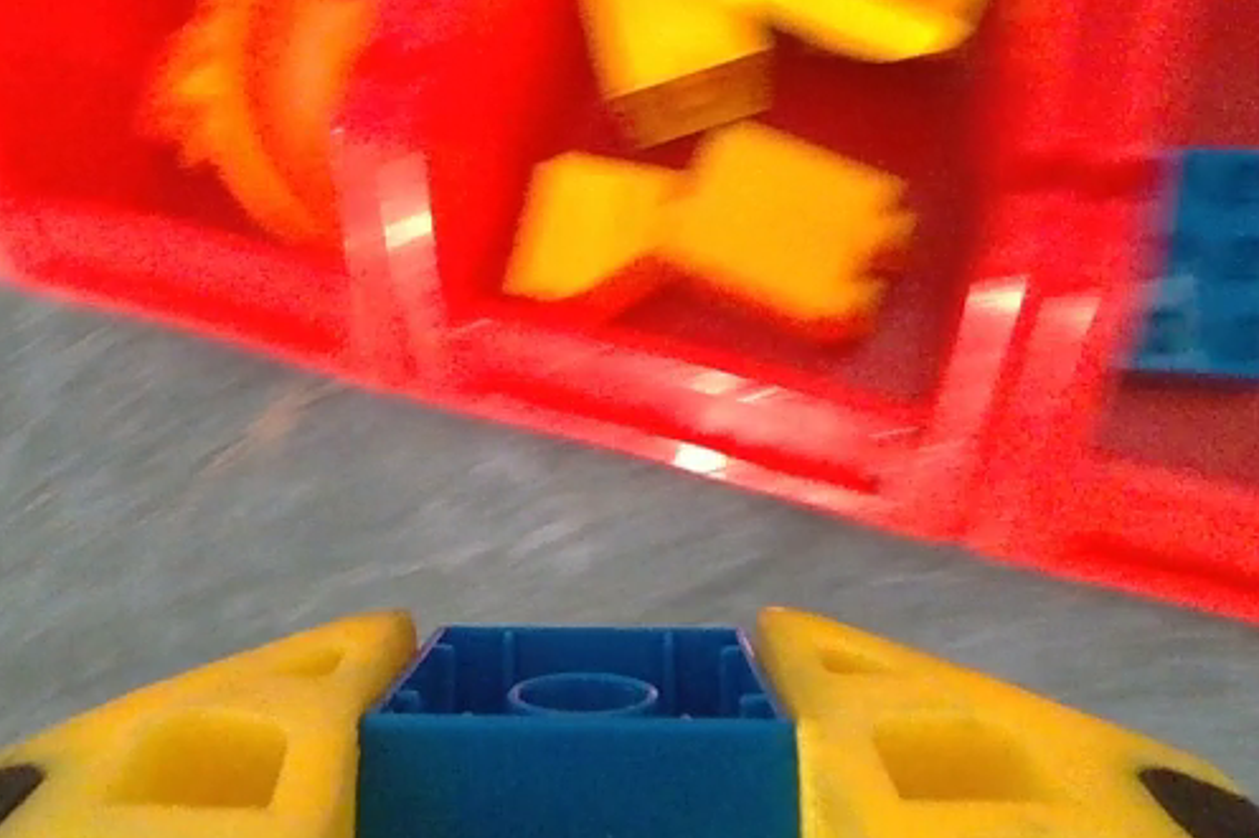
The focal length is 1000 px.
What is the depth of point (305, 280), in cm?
21.9
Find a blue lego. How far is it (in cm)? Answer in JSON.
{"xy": [1224, 316], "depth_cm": 19.6}
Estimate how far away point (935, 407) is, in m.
0.17
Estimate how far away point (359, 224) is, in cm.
19.7
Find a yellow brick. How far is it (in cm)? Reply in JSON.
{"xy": [678, 57], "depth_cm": 22.2}
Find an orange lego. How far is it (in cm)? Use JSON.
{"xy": [785, 227], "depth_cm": 20.7}
